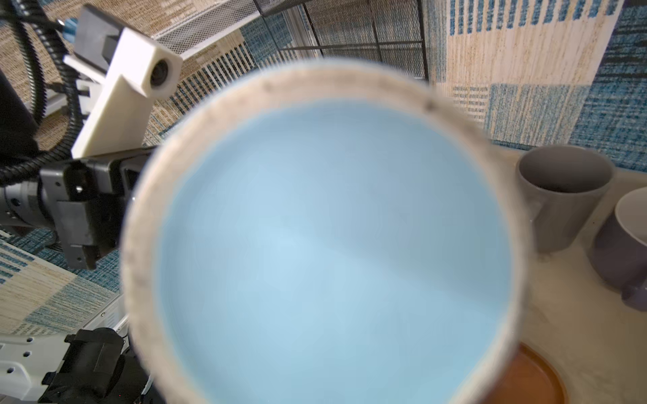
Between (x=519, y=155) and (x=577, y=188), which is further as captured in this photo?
(x=519, y=155)

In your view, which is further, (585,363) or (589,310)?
(589,310)

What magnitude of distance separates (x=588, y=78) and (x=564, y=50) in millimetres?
52

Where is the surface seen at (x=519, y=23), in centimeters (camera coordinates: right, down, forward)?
(30.9, -25.5, 35.1)

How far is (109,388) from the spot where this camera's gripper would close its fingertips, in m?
0.469

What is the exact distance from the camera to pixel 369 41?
54.1 centimetres

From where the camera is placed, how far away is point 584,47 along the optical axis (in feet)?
1.047

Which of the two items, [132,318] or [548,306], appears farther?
[548,306]

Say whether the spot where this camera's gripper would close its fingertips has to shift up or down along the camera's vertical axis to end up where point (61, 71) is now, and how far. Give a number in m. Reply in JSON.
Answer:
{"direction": "up", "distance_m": 0.124}

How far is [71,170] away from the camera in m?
0.129

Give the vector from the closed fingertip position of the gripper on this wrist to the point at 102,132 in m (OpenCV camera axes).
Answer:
(-0.138, -0.090, 0.050)

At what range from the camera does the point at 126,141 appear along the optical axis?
16.1cm

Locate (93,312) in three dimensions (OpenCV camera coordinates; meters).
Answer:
(-0.609, 0.287, 0.610)

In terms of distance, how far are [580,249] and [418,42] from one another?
418mm

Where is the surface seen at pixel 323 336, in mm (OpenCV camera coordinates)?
(1, 45, 79)

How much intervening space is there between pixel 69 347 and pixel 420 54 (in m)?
0.767

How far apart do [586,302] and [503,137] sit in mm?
315

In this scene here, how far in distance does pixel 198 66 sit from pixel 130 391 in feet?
2.110

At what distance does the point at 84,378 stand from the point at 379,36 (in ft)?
2.543

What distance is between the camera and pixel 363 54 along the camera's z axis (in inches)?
22.46

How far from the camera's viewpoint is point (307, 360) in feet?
0.224

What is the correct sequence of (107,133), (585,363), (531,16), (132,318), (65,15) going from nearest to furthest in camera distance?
1. (132,318)
2. (107,133)
3. (585,363)
4. (531,16)
5. (65,15)

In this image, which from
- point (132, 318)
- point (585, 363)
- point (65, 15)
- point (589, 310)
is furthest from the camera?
point (65, 15)

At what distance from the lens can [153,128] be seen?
0.561 metres

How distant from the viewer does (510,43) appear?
14.73 inches

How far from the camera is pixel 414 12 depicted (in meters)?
0.434

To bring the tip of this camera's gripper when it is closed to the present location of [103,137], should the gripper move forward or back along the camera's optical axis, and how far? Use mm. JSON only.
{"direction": "forward", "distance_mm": 52}
